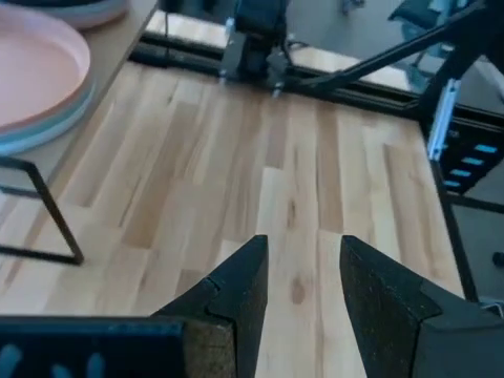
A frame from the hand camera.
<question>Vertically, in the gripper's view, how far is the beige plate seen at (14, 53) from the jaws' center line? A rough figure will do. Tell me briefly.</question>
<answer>7 cm up relative to the gripper axis.</answer>
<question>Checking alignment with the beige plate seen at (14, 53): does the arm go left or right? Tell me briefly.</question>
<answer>From what I can see, left.</answer>
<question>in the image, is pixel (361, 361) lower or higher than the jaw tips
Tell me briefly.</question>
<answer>In the image, pixel (361, 361) appears lower than the jaw tips.</answer>
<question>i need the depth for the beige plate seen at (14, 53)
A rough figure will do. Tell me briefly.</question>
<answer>The camera is 36 cm from the beige plate seen at (14, 53).</answer>
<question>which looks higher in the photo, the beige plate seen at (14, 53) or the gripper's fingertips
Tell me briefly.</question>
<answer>In the photo, the beige plate seen at (14, 53) appears higher than the gripper's fingertips.</answer>
